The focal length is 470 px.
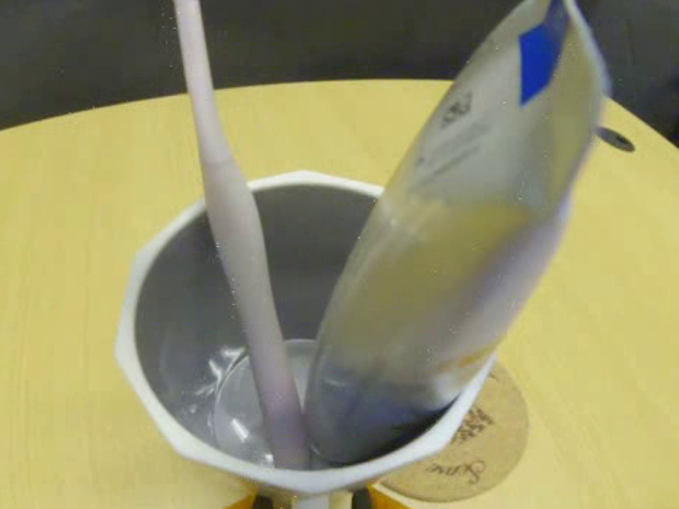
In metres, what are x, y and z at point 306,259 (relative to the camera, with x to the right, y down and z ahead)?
(-0.009, 0.002, 0.133)

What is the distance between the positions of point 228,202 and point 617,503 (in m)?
0.233

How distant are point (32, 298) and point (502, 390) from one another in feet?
0.855

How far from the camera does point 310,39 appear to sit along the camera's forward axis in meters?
0.517

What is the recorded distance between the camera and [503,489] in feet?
0.570

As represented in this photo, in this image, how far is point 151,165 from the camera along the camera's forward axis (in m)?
0.327

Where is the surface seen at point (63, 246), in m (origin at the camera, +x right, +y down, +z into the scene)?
(-0.173, -0.010, 0.257)

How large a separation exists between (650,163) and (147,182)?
51.3 centimetres

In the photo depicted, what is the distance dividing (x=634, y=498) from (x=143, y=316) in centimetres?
24.4

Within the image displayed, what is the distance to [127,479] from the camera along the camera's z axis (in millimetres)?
163

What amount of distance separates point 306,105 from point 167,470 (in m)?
0.364

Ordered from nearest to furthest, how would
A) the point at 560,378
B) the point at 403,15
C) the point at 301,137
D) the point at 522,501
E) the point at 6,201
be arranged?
the point at 522,501 → the point at 560,378 → the point at 6,201 → the point at 301,137 → the point at 403,15

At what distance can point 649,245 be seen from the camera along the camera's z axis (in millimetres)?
323

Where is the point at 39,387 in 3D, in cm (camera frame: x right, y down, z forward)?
(-14.7, 7.1, 18.6)

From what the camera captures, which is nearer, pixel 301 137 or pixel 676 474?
pixel 676 474

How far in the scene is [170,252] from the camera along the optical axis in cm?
9.7

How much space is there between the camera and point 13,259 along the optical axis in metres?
0.244

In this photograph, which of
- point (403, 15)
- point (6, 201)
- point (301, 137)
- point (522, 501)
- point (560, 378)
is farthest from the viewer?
point (403, 15)

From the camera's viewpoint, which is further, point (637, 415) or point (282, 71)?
point (282, 71)

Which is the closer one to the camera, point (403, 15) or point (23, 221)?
point (23, 221)

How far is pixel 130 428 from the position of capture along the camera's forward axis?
181 millimetres

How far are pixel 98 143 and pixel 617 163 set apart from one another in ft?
1.631

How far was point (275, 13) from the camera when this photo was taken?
18.89 inches
